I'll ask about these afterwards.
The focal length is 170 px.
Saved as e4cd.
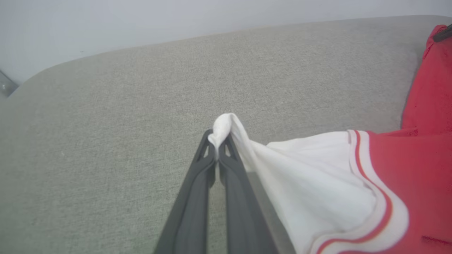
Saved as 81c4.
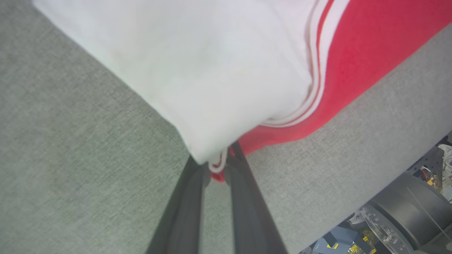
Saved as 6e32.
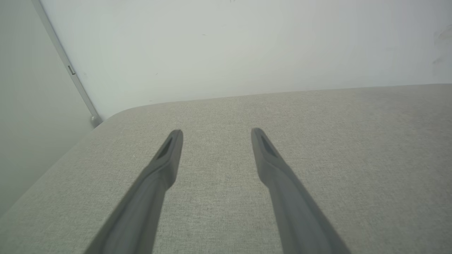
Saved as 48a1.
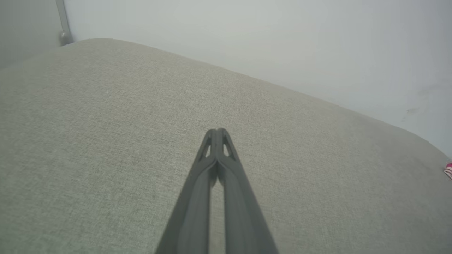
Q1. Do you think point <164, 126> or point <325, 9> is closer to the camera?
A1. That would be point <164, 126>.

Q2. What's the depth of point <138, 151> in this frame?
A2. Roughly 7.9 inches.

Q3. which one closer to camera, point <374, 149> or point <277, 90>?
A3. Point <374, 149> is in front.

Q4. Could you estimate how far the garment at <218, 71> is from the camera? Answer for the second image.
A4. It's 3.9 inches away.

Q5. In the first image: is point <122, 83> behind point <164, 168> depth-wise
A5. yes

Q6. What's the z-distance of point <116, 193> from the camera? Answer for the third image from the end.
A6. Somewhere near 4.5 inches.

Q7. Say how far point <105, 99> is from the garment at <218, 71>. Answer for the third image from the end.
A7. Best guess: 2.7 inches.

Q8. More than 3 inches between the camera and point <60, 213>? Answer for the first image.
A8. yes

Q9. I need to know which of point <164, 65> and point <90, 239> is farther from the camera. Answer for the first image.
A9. Looks like point <164, 65>.

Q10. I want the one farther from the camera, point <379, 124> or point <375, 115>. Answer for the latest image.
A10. That would be point <375, 115>.

